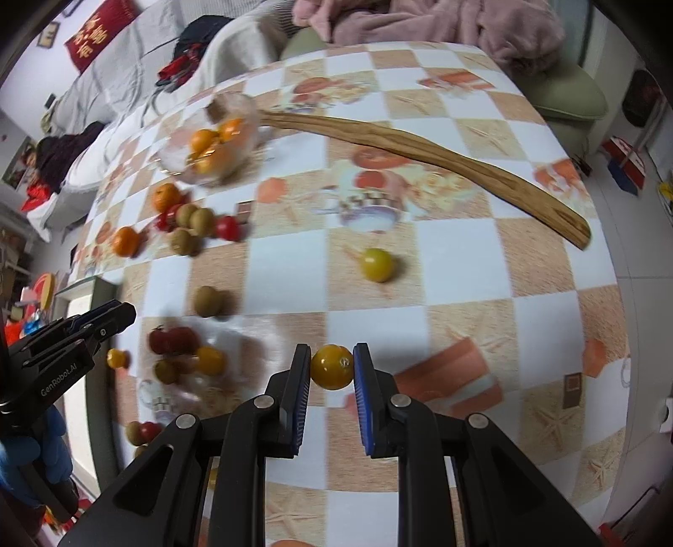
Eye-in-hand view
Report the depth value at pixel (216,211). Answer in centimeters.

23.2 cm

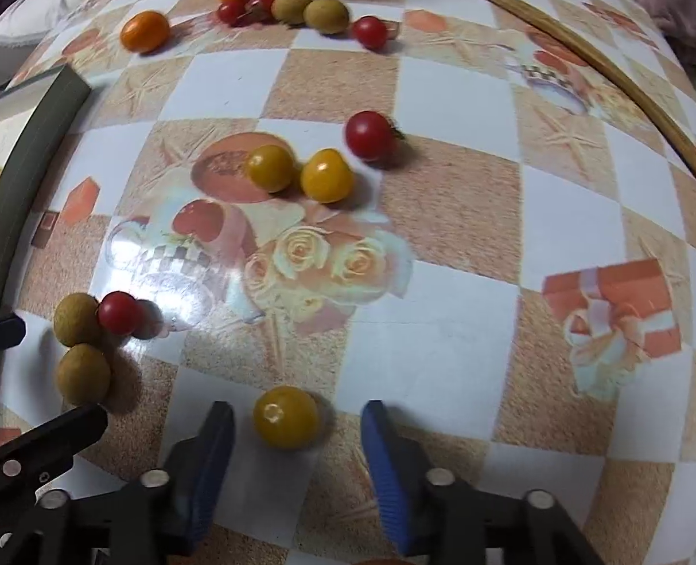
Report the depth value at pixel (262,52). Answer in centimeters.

18.3 cm

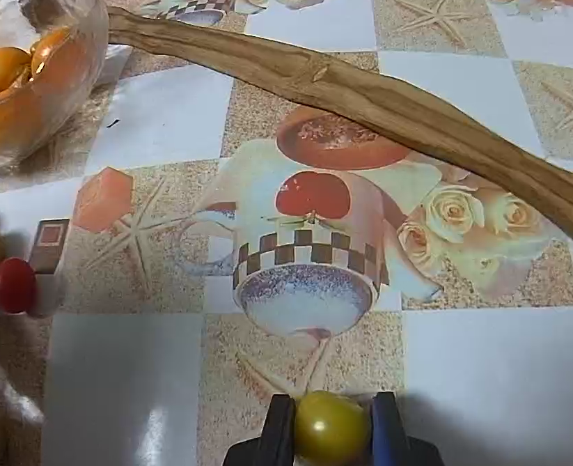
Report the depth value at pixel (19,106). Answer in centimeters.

15.5 cm

